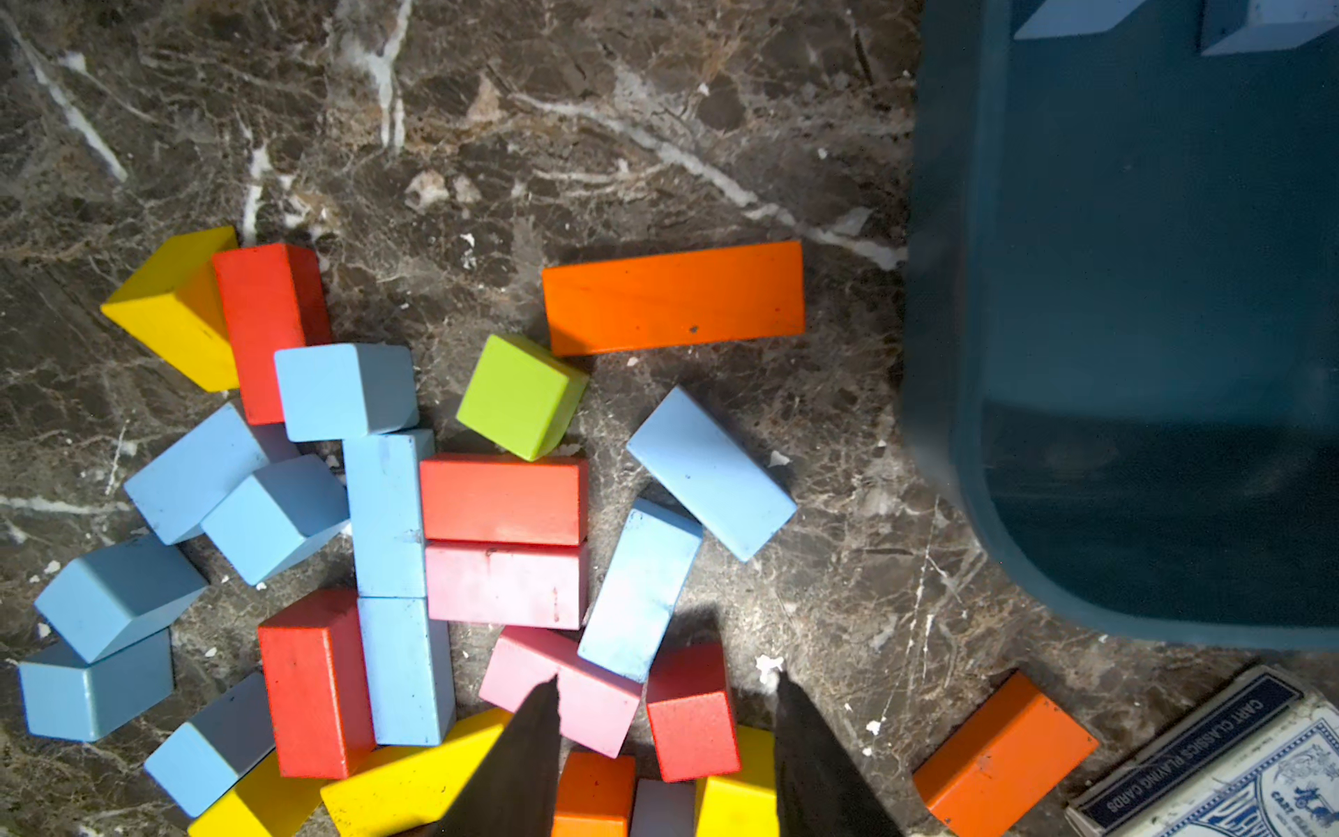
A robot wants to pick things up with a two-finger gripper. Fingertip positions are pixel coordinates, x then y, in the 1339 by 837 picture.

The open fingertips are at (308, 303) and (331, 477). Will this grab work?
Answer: Yes

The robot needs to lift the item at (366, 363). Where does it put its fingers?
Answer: [[278, 393], [417, 386]]

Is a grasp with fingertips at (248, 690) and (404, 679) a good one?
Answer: Yes

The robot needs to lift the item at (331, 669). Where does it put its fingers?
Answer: [[263, 685], [387, 686]]

